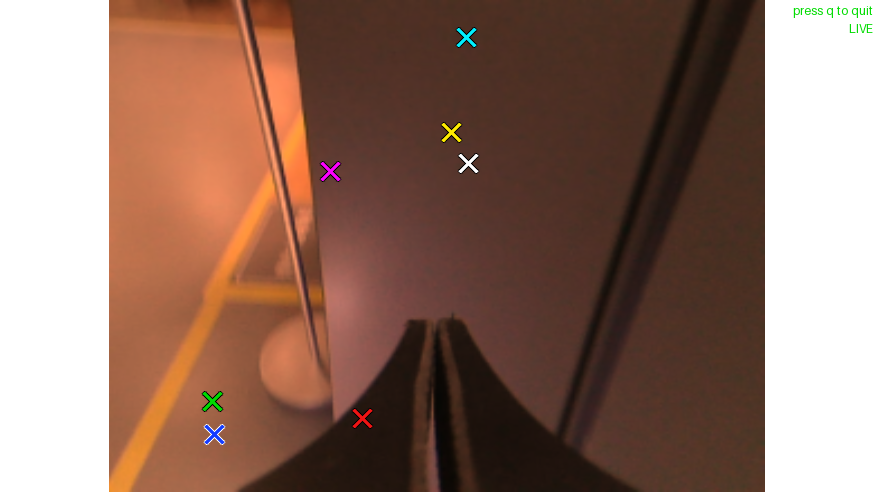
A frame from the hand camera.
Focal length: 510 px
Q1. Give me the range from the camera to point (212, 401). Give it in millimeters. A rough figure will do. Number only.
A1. 1290

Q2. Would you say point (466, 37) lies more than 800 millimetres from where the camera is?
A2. nope

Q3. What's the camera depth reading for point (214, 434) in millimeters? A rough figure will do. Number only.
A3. 1220

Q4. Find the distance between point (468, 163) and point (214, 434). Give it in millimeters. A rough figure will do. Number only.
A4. 1067

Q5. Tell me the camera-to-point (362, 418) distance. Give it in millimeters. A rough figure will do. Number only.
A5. 76

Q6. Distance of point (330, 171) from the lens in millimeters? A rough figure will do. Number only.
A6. 522

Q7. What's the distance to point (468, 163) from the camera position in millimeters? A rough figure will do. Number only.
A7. 505

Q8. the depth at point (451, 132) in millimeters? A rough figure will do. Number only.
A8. 486

